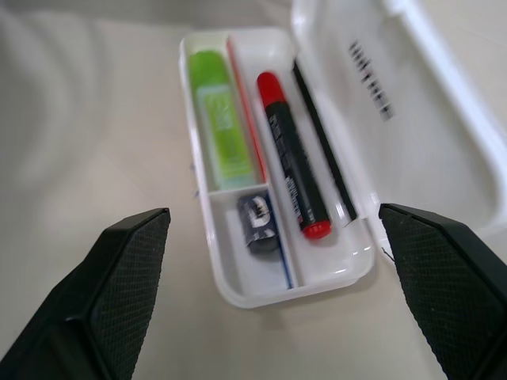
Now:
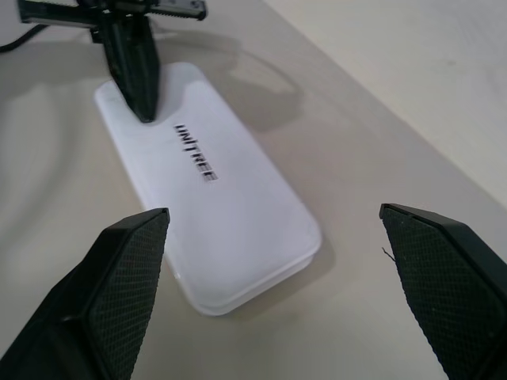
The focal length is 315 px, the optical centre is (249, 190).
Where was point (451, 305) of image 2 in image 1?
on the gripper
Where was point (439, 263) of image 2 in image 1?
on the gripper
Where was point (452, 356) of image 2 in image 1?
on the gripper
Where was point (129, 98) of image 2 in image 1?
moved
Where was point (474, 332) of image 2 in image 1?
on the gripper
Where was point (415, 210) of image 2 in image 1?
on the gripper
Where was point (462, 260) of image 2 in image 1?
on the gripper
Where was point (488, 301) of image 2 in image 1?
on the gripper
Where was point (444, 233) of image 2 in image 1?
on the gripper
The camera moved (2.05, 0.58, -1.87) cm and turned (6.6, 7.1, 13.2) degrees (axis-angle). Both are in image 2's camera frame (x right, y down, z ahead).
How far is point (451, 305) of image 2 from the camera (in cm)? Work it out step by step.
Same point in image 1: it moves with the camera, so can't triangulate
Depth by eye ≈ 6.8 cm
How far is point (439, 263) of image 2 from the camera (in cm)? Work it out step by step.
Same point in image 1: it moves with the camera, so can't triangulate
Depth by eye ≈ 7.3 cm
